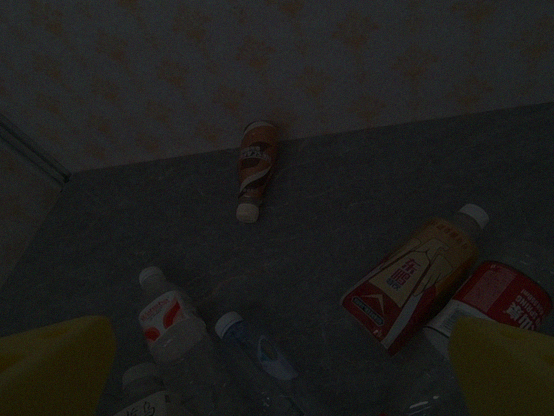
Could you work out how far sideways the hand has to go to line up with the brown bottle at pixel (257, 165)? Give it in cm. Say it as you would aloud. left four centimetres
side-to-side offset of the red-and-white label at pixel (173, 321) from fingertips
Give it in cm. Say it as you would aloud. left twelve centimetres
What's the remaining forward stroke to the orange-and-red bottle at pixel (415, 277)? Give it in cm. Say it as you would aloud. nineteen centimetres
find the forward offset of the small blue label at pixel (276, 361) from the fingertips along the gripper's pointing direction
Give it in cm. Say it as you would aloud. nineteen centimetres
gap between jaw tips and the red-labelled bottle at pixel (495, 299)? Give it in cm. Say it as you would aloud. twenty-eight centimetres
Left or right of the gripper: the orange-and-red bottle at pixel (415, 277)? right
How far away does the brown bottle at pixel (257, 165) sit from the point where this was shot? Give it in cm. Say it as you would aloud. fifty-one centimetres
